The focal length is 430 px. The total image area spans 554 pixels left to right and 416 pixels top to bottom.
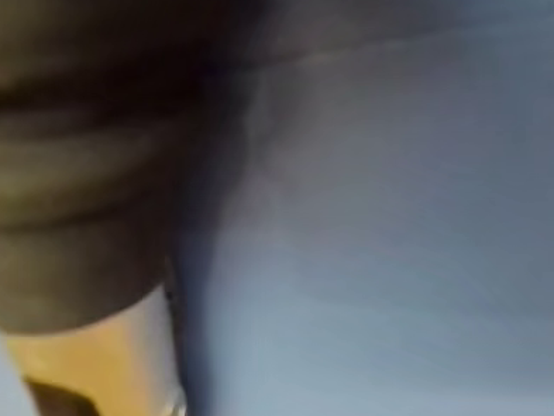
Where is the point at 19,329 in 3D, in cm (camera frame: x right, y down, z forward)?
(-5.1, 2.4, 8.2)

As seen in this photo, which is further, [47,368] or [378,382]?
[378,382]

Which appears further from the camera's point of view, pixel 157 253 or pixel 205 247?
pixel 205 247

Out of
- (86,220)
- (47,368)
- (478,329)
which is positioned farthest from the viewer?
(478,329)

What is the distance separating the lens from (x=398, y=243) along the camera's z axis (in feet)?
0.355

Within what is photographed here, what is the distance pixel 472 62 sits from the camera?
90mm

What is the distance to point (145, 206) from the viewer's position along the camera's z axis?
72 mm

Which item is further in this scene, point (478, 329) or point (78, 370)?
point (478, 329)

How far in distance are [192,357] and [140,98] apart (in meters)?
0.101

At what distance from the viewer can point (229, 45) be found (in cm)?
8.5

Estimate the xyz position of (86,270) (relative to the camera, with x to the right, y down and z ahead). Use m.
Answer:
(-0.032, 0.010, 0.070)

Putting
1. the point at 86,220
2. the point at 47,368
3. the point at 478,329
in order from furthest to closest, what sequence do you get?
1. the point at 478,329
2. the point at 47,368
3. the point at 86,220

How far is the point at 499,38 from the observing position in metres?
0.088

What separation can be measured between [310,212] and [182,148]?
47 mm

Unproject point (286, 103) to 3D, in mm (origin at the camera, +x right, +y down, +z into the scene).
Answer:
(2, -24, 101)

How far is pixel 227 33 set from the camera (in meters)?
0.077

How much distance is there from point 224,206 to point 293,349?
0.163 ft

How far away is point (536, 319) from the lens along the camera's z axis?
10.9cm

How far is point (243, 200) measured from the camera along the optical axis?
0.112 metres

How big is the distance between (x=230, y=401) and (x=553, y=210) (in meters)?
0.112

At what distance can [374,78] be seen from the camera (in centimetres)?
9.5

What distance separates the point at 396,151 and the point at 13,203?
0.077 metres

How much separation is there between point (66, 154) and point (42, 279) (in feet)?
0.079
